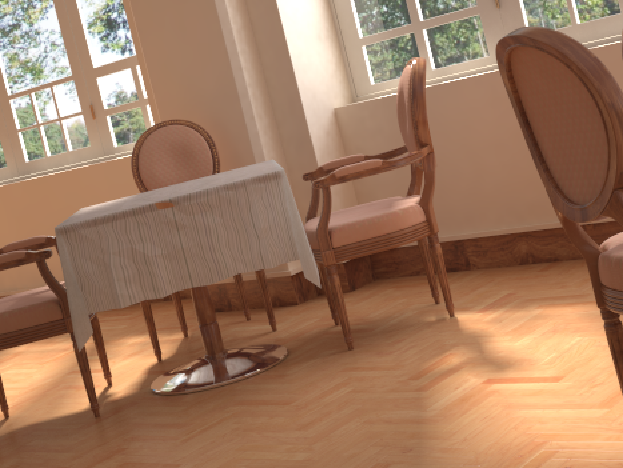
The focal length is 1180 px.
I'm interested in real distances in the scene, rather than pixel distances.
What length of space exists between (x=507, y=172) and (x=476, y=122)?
242 mm

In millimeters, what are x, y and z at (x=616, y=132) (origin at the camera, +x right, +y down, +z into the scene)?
(567, -189, 2197)

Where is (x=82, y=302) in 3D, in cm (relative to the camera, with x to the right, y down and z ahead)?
(-75, 22, 388)

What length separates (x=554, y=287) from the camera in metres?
4.32

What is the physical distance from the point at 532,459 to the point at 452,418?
0.45 m

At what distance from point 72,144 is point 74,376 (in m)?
2.20

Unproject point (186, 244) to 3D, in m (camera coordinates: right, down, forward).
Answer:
(-0.41, 0.03, 3.90)

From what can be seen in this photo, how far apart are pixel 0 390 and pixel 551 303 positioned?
204 cm

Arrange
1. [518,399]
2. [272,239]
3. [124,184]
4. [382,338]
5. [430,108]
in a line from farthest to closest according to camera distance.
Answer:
[124,184] → [430,108] → [382,338] → [272,239] → [518,399]

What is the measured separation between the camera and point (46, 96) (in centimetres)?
683

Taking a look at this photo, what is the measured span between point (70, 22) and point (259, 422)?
3.66 m

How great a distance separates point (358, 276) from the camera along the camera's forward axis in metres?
5.29

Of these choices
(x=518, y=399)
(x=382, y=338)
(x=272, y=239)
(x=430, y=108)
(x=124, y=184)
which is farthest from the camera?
(x=124, y=184)

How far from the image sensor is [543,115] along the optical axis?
2455mm

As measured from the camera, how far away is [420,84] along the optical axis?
13.6 ft

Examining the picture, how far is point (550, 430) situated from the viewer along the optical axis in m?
2.83

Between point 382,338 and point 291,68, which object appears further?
point 291,68

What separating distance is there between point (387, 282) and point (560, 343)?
1766mm

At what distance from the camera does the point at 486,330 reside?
394 centimetres

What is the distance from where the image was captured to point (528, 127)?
8.30ft

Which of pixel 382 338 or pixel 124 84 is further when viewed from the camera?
pixel 124 84

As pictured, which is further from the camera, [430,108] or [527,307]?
[430,108]

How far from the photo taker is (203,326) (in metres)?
4.30
